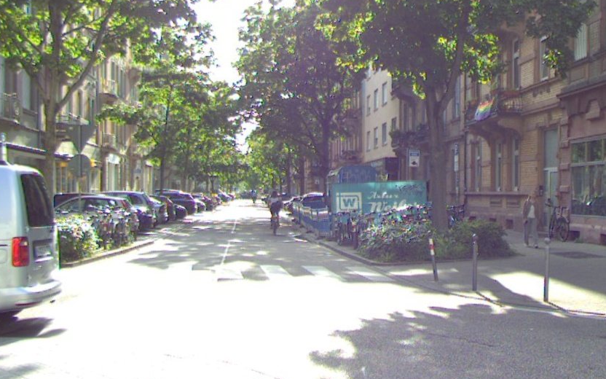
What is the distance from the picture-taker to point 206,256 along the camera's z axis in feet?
54.6

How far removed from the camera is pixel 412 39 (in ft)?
69.9

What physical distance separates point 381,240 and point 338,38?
17.6 ft

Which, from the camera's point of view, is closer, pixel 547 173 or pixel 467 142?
pixel 547 173

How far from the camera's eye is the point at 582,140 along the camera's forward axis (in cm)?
2111

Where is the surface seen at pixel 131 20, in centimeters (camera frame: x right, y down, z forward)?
(-445, -428, 1930)

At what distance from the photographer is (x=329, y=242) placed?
22.2m

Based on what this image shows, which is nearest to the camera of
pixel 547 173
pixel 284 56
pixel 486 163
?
pixel 547 173

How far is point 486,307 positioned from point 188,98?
2946cm

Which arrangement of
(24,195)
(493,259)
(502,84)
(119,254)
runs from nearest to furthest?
(24,195), (493,259), (119,254), (502,84)

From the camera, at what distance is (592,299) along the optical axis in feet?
33.4

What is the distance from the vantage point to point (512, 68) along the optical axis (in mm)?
27569

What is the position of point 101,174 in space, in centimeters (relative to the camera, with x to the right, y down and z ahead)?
(-1401, -100, 5170)

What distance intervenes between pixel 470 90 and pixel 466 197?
15.5 ft

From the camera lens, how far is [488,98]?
2936 centimetres

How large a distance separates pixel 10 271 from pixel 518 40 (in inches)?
879

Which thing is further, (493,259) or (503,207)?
(503,207)

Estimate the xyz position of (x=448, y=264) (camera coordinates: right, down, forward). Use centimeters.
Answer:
(316, 154, 1528)

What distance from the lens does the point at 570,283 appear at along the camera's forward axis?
11630mm

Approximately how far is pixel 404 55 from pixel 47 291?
12293mm

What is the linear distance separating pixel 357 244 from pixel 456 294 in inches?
316

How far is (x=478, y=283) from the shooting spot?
1224 centimetres

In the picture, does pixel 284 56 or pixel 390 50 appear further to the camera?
pixel 284 56
